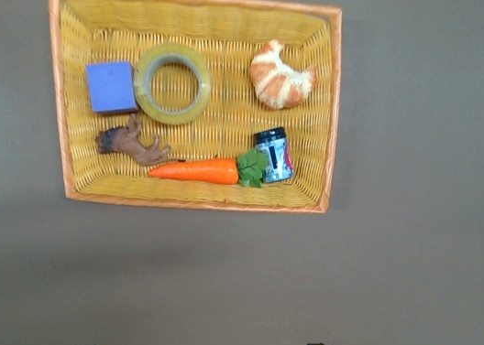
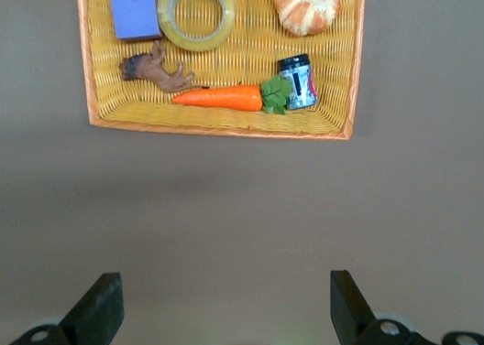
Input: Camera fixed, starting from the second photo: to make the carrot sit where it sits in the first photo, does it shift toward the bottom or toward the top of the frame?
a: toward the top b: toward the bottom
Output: b
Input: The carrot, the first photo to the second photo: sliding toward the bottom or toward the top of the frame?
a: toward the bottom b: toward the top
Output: b
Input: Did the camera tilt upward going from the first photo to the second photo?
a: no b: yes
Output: a
